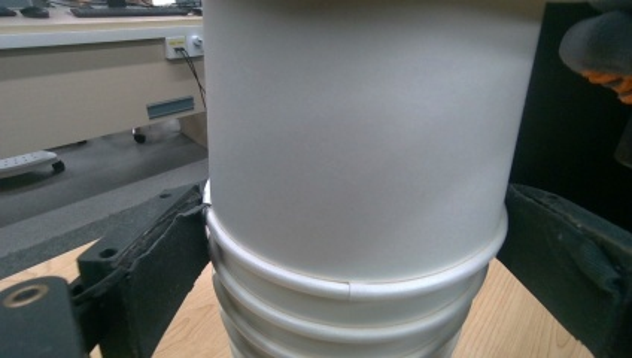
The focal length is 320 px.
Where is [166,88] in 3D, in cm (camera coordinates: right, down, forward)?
(-64.9, -39.1, 139.1)

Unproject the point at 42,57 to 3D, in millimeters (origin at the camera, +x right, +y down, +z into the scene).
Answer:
(-925, -412, 1085)

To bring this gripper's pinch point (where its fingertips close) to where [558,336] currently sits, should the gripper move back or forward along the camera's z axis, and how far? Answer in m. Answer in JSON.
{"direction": "forward", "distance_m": 0.209}

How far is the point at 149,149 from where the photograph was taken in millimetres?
1884

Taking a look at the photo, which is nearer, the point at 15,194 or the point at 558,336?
the point at 558,336

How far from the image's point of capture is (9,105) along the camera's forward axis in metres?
1.089

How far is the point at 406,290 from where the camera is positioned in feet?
0.197

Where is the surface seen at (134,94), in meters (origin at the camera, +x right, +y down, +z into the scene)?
(-0.746, -0.348, 1.322)

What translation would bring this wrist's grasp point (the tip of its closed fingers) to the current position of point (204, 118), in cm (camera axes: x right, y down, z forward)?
(-62.4, -34.2, 166.9)

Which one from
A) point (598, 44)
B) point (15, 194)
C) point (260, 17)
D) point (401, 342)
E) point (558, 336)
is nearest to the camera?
point (260, 17)

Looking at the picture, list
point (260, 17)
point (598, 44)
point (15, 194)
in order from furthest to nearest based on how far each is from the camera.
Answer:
point (15, 194), point (598, 44), point (260, 17)

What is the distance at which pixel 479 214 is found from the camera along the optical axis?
0.063 m

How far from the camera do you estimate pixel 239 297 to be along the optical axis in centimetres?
7.1

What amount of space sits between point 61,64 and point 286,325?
145.0 centimetres

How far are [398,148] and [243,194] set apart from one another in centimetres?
3.0

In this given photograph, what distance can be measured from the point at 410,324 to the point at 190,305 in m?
0.323

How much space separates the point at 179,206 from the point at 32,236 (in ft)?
5.230

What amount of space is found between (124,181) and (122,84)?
1.738 ft

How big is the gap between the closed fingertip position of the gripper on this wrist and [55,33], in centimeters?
138.6

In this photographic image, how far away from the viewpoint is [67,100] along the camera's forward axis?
1187mm

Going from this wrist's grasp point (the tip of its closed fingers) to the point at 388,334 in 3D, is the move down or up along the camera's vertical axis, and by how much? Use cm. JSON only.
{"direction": "down", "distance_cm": 2.4}

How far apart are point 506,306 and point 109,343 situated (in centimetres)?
38.9

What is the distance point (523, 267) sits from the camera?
0.084 metres

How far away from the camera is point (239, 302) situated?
0.074m

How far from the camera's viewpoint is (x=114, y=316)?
6.3 centimetres

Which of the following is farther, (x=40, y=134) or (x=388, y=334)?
(x=40, y=134)
